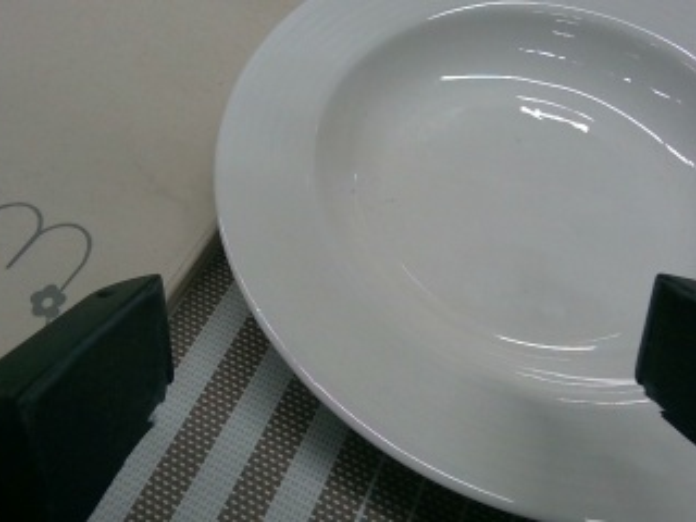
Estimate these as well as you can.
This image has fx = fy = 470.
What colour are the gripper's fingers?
The gripper's fingers are very dark, close to black.
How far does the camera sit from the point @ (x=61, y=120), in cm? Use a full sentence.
Judging by eye, the point @ (x=61, y=120) is 19.4 cm from the camera.
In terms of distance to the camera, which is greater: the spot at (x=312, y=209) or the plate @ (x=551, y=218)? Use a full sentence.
From the camera's viewpoint, the farther of the spot at (x=312, y=209) and the plate @ (x=551, y=218) is the plate @ (x=551, y=218).
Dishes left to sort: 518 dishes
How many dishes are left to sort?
518 dishes
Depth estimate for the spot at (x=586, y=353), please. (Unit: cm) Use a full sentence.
From the lens, the spot at (x=586, y=353) is about 14.3 cm away.
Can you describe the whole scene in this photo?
A shiny, empty round dish with a wide rim fills much of the view, resting over a striped woven mat. To the left is a flat, pale item with a curly line and a small flower drawn on it. Two dark gripper fingers reach in from the left and right edges.
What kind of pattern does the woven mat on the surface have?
Stripes
